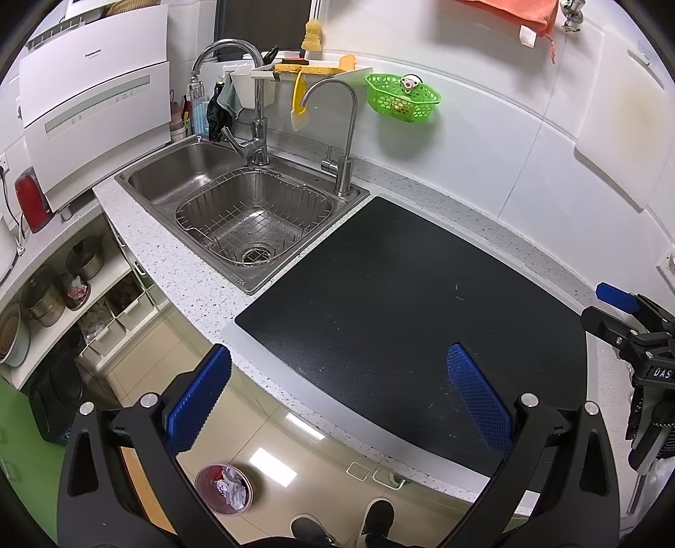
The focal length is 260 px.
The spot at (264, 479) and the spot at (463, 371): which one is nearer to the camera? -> the spot at (463, 371)
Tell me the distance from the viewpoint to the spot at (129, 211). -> around 48.2 centimeters
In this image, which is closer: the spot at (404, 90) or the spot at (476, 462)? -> the spot at (476, 462)
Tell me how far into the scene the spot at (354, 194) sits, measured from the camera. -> around 60.4 centimeters
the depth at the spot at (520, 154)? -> around 40.1 centimeters
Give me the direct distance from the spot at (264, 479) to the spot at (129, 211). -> around 102.3 centimeters
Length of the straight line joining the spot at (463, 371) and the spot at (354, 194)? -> around 56.1 centimeters
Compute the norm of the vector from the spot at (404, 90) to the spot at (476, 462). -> around 68.7 centimeters
